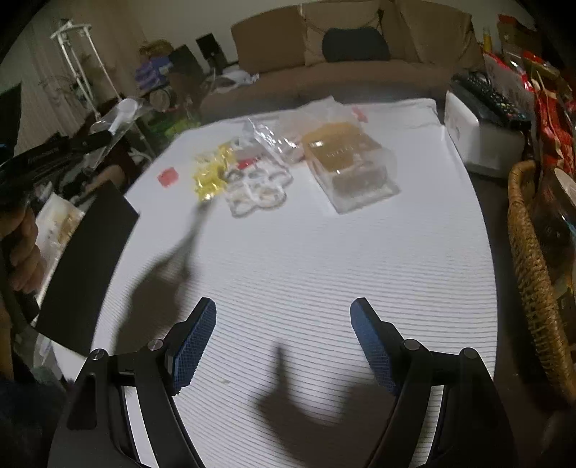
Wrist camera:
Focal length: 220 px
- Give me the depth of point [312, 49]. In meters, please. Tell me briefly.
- The range from the camera to point [312, 49] is 1.01 meters.
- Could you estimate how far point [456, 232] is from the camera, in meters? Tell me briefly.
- Seen from the camera, point [456, 232] lies at a depth of 0.20 meters.
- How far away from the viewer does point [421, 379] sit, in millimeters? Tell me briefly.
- The camera is separated from point [421, 379] by 51 millimeters.
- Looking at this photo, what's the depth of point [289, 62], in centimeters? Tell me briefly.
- In camera coordinates, point [289, 62] has a depth of 116 centimeters.
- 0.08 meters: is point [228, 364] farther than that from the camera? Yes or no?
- yes
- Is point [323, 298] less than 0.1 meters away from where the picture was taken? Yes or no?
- no
